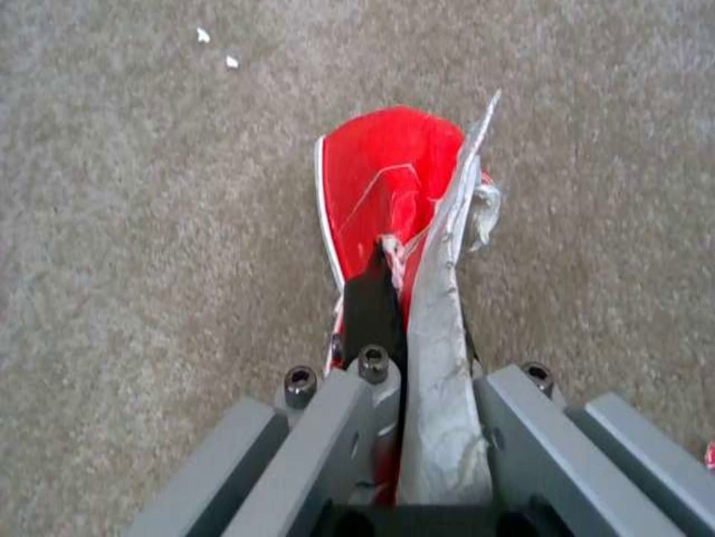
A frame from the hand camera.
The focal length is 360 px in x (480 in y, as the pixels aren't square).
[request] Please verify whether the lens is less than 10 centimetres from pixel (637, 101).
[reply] No
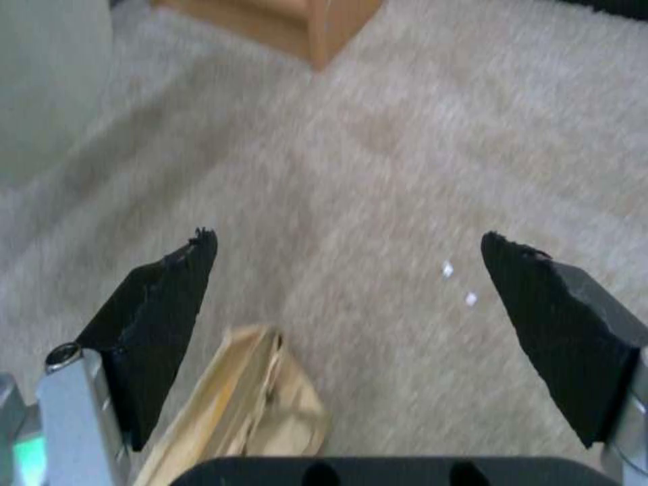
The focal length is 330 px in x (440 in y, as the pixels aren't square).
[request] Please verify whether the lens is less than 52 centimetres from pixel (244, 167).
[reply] Yes
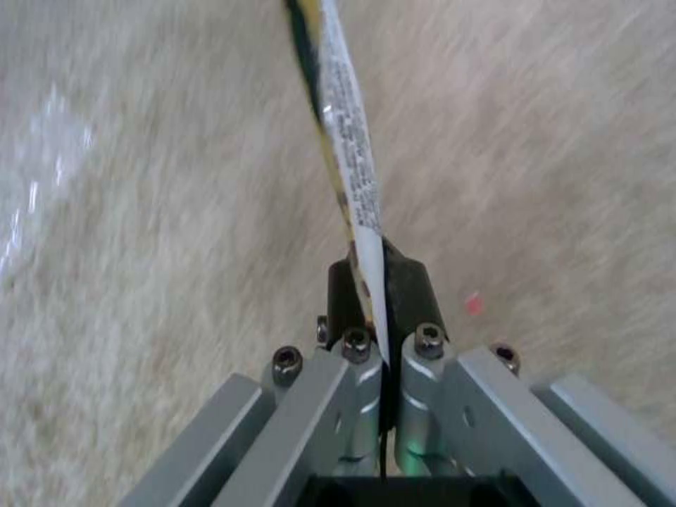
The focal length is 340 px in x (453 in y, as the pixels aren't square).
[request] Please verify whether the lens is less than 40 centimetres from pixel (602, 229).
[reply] Yes
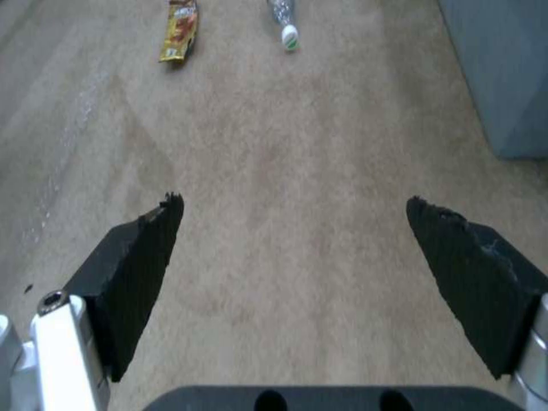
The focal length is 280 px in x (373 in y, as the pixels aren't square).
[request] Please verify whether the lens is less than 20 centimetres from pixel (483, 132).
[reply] No
